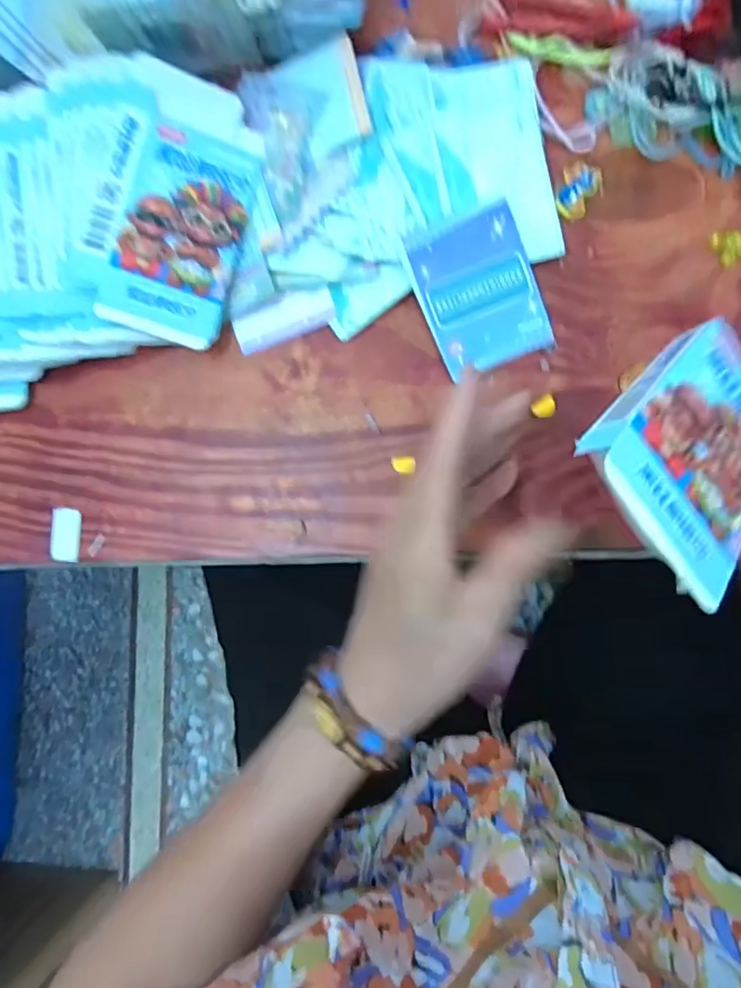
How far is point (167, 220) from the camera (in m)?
0.34
